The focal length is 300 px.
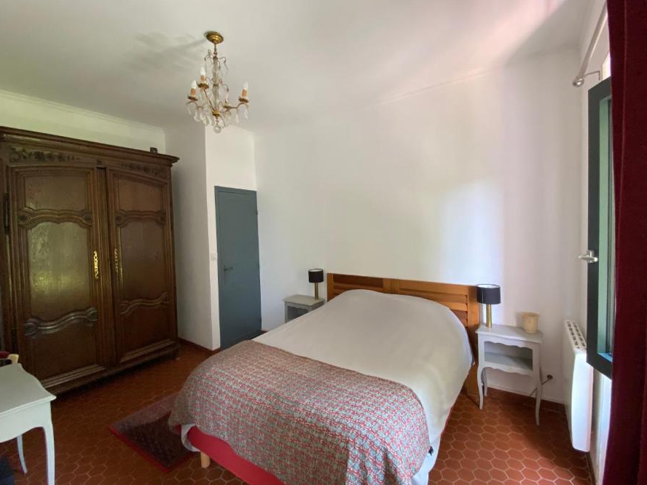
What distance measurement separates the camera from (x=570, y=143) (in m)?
2.13

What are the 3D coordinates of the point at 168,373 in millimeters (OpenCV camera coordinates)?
(-1578, 1337, 3077)

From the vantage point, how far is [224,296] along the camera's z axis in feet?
11.8

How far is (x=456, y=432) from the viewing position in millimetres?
2068

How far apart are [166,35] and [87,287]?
7.12ft

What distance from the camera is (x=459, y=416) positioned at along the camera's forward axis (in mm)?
2241

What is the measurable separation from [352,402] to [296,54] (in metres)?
2.22

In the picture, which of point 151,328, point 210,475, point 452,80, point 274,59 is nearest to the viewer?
point 210,475

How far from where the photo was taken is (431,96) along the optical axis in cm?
266

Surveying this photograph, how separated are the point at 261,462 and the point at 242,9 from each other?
92.3 inches

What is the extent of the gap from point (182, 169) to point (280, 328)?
2412 millimetres

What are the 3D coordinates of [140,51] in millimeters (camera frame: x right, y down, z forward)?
(-1242, -1301, 2020)

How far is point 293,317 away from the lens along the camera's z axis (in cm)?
364

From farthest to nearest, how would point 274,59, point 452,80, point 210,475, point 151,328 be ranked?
point 151,328, point 452,80, point 274,59, point 210,475

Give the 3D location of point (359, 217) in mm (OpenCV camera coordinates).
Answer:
(394, -272, 3173)

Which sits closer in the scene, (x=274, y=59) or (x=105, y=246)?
(x=274, y=59)

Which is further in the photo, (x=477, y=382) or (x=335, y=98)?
(x=335, y=98)

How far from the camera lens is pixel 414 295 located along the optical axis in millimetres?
2859

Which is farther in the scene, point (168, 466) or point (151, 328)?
point (151, 328)

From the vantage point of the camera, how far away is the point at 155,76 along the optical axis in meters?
2.38

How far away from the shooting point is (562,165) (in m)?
2.17

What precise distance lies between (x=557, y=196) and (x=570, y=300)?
79 cm

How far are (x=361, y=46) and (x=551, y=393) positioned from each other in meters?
2.99
